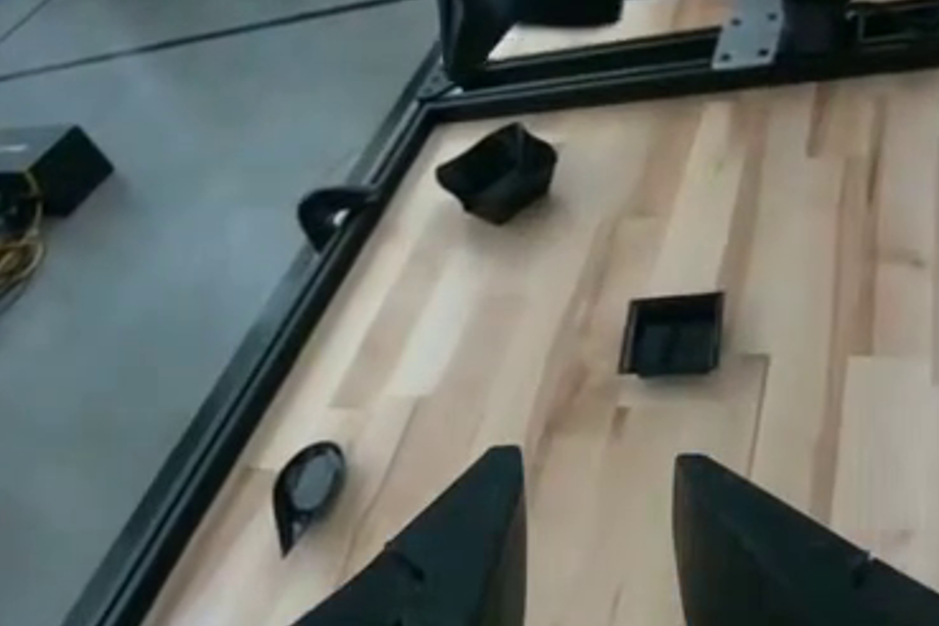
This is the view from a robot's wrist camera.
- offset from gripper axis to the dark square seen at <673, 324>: right 78 millimetres and down 112 millimetres
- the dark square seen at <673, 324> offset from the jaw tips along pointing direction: 402 millimetres
